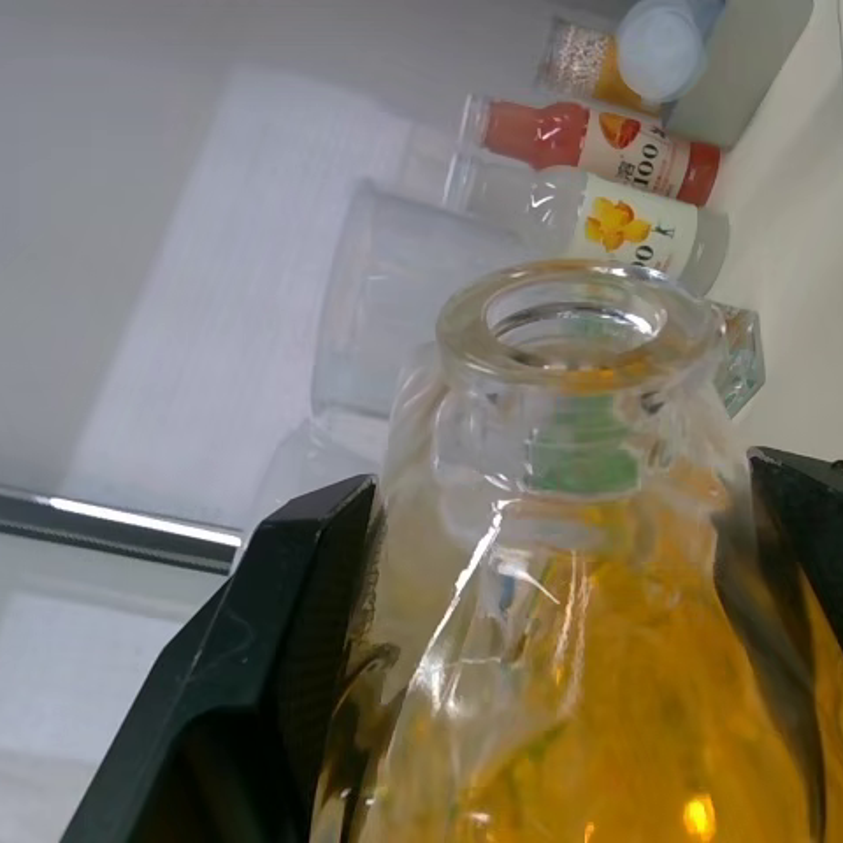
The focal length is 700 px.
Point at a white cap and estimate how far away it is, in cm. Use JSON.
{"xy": [662, 60], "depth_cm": 44.0}
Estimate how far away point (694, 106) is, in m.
0.465
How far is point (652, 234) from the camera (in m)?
0.461
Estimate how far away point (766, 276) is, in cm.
39.8
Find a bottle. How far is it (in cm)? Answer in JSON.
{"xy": [627, 150], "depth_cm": 51.1}
